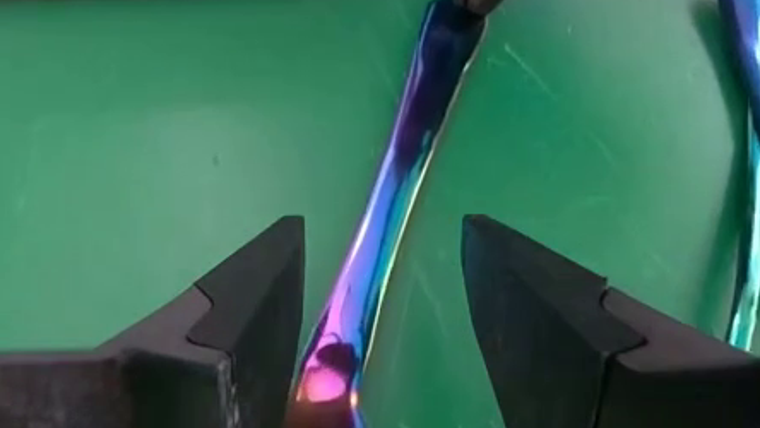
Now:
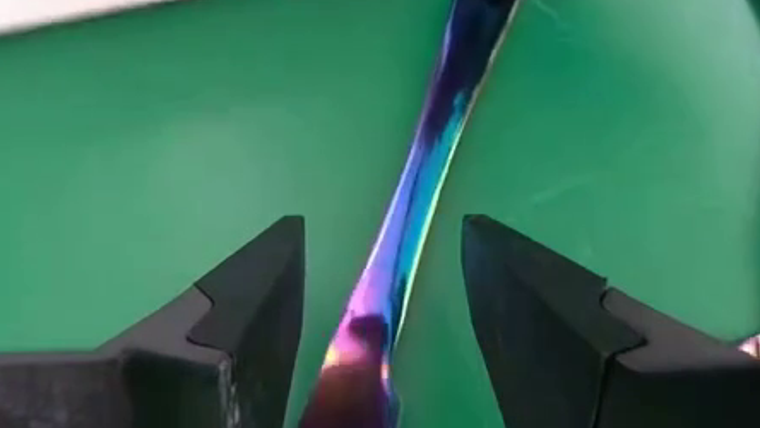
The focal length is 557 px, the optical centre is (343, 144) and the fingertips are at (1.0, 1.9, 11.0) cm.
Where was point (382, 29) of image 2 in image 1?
[351, 49]
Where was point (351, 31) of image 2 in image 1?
[321, 46]
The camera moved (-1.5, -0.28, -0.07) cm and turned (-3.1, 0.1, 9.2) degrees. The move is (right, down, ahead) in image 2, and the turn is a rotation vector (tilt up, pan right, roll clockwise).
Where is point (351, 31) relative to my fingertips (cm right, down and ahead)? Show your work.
Match in image 1: (321, 46)
Lens distortion: small
Without the rotation = (321, 46) rotated by (3.1, -0.1, -9.2) degrees = (302, 20)
Parallax in x = 302 - 351 = -49 px
Pixels from centre = 302 - 343 = -41 px
Depth = (focal length × move right - pixels from centre × move ahead) / parallax = (557 × (-1.5) - (-41) × (-0.07)) / (-49) = (-835.5 - 2.87) / (-49) = -838.37 / (-49) = 17.1 cm
Right of the camera = (x - centre x) × depth / focal length = (351 - 343) × 17.1 / 557 = 0.2 cm
Down from the camera = (y - centre y) × depth / focal length = (31 - 144) × 17.1 / 557 = -3.5 cm
Offset = (right, down, depth) - fingertips = (0.2, -3.5, 17.1) - (1.0, 1.9, 11.0) = (-0.8, -5.4, 6.1) cm
Is that point where the fingertips would close? no
